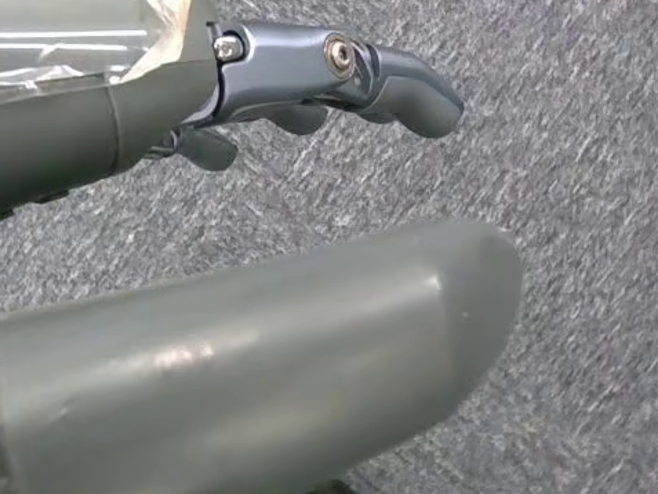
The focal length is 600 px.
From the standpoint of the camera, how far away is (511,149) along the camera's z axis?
1.289ft

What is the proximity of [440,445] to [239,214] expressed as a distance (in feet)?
0.66

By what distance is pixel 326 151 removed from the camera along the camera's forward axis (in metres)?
0.41

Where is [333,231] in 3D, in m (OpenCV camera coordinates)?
(0.002, -0.010, 0.398)

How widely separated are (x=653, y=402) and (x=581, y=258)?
9.7 centimetres

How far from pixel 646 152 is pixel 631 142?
0.01 metres

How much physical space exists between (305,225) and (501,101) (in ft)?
0.50

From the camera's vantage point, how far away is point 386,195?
39.7 cm

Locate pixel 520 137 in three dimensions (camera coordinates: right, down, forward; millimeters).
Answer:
(125, -71, 394)

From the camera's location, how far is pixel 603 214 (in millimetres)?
381

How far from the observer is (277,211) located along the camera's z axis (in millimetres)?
405

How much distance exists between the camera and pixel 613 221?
38.0 centimetres

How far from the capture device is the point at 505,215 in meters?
0.39

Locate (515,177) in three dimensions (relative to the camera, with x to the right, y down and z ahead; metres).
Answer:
(0.120, -0.045, 0.390)

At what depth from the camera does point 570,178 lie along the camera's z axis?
38.6cm

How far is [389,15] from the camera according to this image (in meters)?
0.41

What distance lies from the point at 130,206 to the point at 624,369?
0.34 meters

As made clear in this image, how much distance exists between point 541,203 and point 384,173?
10.3 centimetres
